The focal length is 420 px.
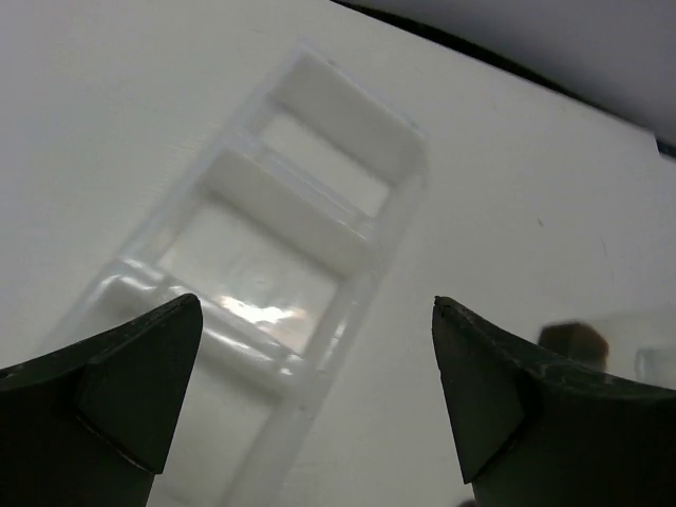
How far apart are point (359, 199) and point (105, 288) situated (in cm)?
24.8

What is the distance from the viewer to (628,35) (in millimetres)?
535

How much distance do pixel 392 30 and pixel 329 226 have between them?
0.322 m

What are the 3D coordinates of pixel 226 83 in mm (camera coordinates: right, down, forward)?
(-101, -169, 401)

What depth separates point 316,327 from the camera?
0.364 metres

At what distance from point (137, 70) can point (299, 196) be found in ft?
0.676

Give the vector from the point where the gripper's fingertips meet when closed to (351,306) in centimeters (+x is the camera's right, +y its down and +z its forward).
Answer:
(2.3, 2.4, 19.1)

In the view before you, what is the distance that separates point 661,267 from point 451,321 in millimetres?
622

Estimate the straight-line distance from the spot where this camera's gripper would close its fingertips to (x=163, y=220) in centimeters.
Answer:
16.4

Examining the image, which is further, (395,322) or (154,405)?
(395,322)

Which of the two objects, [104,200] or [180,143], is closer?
[104,200]

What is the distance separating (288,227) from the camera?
0.352 meters

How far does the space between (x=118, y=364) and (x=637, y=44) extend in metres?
0.711

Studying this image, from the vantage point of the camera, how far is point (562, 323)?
477 mm

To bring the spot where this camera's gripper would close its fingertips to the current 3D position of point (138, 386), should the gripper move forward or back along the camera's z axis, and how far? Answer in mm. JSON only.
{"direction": "back", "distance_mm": 48}

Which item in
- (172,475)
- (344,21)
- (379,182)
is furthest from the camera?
(344,21)

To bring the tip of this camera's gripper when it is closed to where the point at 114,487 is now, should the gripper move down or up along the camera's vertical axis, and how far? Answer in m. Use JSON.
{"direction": "down", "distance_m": 0.034}

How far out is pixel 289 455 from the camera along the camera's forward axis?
0.292 m

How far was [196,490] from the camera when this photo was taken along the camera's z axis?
0.981ft

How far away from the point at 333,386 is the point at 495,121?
0.394 metres

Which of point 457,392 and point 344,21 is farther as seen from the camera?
point 344,21

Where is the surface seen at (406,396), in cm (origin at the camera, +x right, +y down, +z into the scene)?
(7.0, 12.8, 38.1)

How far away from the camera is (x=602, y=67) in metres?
0.585

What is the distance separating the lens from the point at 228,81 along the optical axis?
40.3 centimetres

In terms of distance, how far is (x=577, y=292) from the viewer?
0.501 metres

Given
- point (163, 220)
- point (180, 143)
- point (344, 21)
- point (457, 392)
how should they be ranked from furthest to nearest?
point (344, 21) → point (180, 143) → point (163, 220) → point (457, 392)

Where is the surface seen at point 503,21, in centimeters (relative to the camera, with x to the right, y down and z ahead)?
(22.8, -31.0, 53.9)
